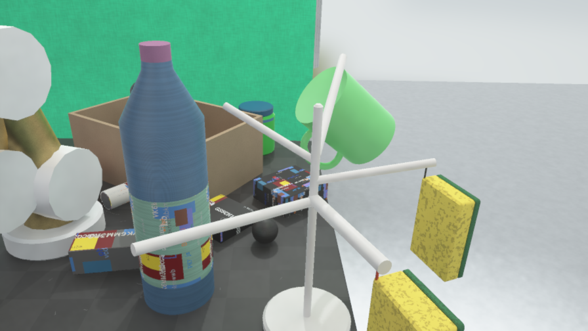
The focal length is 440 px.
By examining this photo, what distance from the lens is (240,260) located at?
2.052 feet

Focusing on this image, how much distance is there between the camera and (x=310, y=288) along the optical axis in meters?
0.49

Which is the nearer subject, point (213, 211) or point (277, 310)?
point (277, 310)

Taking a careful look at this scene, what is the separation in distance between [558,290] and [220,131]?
5.889 ft

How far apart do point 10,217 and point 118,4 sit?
740mm

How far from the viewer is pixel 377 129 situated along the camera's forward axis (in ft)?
1.85

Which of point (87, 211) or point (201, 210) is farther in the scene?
point (87, 211)

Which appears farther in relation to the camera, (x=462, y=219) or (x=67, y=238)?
(x=67, y=238)

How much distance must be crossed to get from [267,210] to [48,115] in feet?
3.49

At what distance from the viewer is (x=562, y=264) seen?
6.921 ft

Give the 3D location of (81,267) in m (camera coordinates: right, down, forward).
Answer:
(-0.283, 0.136, 0.584)

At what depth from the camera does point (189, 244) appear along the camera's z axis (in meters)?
0.49

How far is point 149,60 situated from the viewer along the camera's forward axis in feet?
1.40

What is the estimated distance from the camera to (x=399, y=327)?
327mm

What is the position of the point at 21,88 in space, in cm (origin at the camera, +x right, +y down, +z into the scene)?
(-31.4, -8.8, 50.5)

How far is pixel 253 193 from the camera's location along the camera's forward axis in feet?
2.58

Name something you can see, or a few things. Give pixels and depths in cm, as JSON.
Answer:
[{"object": "battery", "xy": [115, 196], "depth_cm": 72.9}, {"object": "sponge", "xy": [444, 226], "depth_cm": 42.7}, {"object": "bottle", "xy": [167, 182], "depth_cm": 45.3}, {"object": "ball", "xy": [265, 230], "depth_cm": 64.1}]

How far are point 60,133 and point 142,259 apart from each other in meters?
0.91
